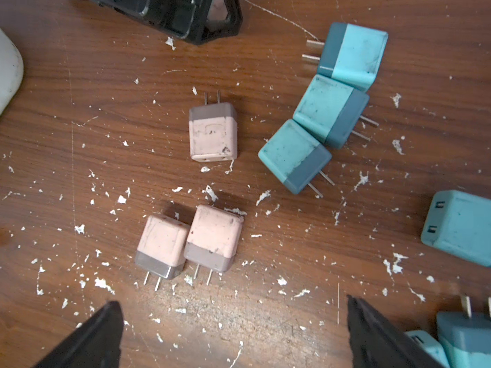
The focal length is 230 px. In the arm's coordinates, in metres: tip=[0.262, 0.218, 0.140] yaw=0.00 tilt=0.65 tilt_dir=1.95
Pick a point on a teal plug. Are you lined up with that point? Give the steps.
Teal plug: pixel (294, 156)
Going straight down, the gripper lands at: (262, 260)
Gap right in the image ≈ 0.030 m
Gap up in the image ≈ 0.082 m
Image right, in the arm's axes = (cos(yaw), sin(yaw)) = (cos(0.00), sin(0.00)) = (1.000, 0.000)
Image up, in the arm's axes = (-sin(yaw), cos(yaw)) = (0.000, 1.000)
Move = gap right × image right + gap up × image up = 0.030 × (1.000, 0.000) + 0.082 × (0.000, 1.000) = (0.030, 0.082) m
Goal = tip + move = (0.262, 0.218) + (0.030, 0.082) = (0.292, 0.300) m
Length of the move = √(0.030² + 0.082²) = 0.087 m
Lined up (within 0.02 m)? 0.087 ≥ 0.02, so no
